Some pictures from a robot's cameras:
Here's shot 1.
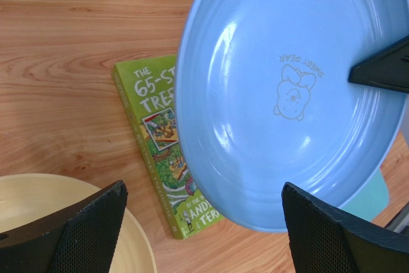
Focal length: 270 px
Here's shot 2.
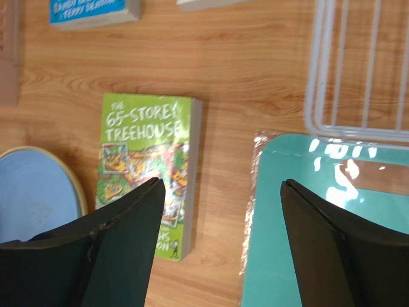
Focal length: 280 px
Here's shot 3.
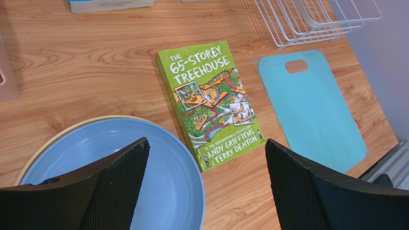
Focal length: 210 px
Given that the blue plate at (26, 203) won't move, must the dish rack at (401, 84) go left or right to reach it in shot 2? left
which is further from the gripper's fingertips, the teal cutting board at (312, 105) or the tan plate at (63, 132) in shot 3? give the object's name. the teal cutting board
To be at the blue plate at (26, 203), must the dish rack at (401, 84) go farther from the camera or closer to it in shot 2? farther
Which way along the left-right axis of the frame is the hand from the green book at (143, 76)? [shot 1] right
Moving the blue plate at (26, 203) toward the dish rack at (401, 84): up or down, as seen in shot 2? up
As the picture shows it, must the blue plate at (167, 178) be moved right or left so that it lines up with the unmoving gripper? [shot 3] right
